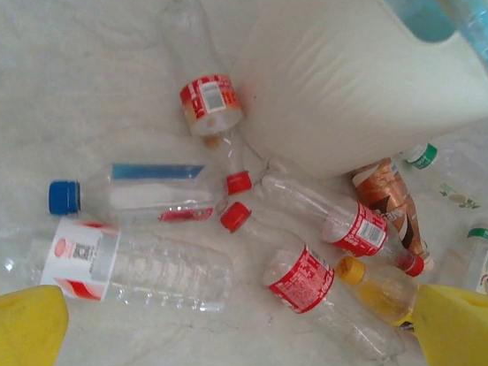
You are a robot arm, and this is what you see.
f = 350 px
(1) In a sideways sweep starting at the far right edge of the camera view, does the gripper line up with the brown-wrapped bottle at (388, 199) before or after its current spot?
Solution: before
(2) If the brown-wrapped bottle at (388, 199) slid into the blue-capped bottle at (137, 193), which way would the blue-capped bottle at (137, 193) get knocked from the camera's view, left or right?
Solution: left
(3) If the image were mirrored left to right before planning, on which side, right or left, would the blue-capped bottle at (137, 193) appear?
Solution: right
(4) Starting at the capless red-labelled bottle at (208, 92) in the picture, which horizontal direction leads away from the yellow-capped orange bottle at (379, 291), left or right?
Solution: left
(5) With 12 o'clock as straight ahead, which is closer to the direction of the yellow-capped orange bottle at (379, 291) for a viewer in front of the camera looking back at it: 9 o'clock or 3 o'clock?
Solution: 9 o'clock
